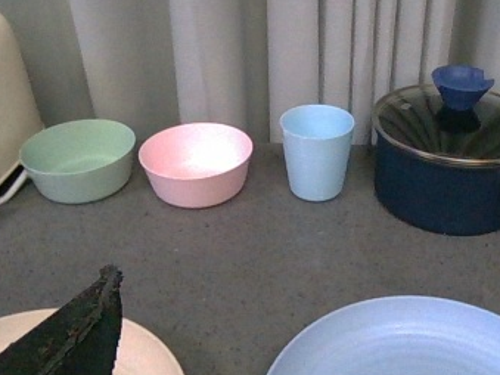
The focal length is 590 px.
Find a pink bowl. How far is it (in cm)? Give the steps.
Position in the image: (195, 163)
Endpoints: (142, 165), (247, 165)
Size in the image = 247 - 142 = 105 px
Physical size ≈ 10.9 cm
Distance = focal length × physical size / size in the image = 590 × 10.9 / 105 = 61.2 cm
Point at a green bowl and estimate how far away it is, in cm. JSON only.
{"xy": [96, 145], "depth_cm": 67.0}
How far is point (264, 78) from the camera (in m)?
0.720
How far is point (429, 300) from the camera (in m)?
0.452
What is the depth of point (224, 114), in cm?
71.5
